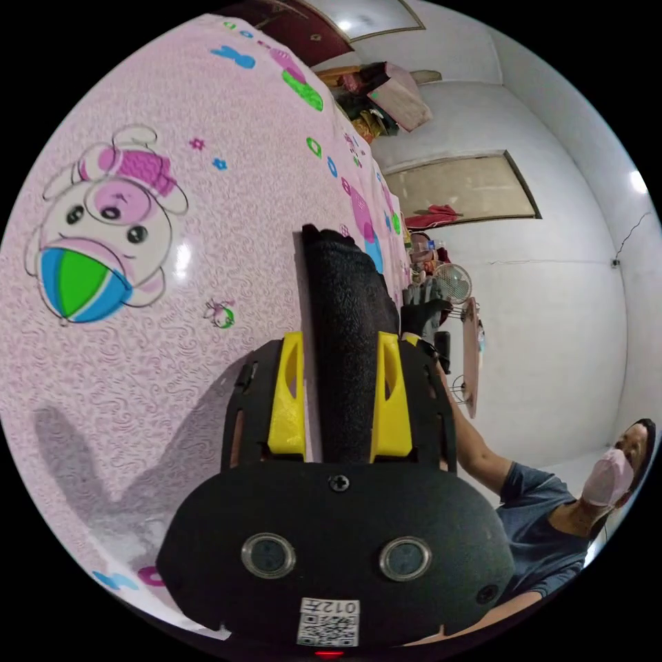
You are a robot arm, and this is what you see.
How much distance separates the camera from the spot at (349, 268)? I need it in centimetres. 22.1 cm.
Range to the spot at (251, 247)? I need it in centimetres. 15.3 cm.
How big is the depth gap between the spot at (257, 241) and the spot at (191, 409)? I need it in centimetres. 5.5 cm.
